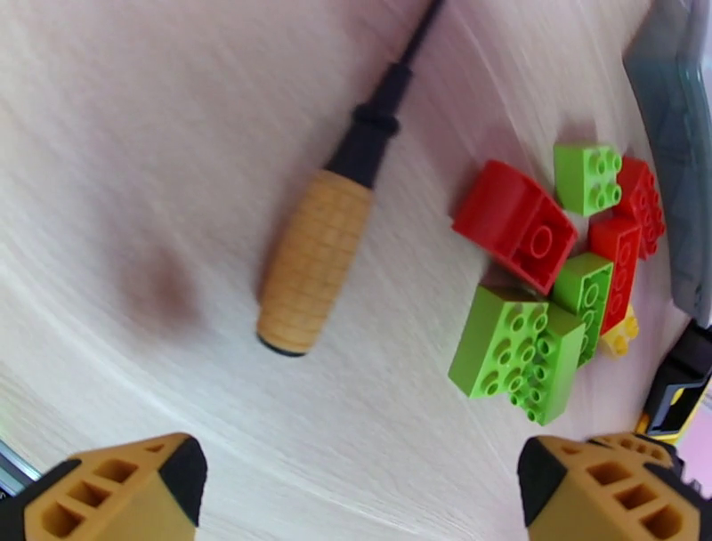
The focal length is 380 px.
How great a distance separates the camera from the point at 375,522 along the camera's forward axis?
0.671 ft

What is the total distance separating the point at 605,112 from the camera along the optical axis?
0.513 feet

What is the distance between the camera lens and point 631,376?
30.5 centimetres

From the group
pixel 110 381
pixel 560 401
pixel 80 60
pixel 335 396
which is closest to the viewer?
pixel 80 60

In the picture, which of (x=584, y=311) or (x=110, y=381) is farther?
(x=584, y=311)

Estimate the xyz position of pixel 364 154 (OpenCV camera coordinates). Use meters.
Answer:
(0.002, -0.036, 0.104)

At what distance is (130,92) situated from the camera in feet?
0.27

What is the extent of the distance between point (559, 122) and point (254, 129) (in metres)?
0.14

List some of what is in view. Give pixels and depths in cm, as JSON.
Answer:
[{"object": "screwdriver", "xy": [316, 258], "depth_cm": 10.3}]

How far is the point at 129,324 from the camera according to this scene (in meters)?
0.11

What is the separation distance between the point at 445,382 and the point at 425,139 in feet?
0.37

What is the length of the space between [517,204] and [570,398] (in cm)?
20.3

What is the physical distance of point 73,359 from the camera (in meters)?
0.10

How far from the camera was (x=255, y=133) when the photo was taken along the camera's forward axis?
10.4 cm

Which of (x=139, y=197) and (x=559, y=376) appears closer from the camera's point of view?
(x=139, y=197)

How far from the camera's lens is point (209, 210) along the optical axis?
4.19 inches

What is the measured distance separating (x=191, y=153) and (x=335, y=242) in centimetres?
5.1

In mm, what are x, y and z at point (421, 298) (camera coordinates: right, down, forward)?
(25, 8, 149)
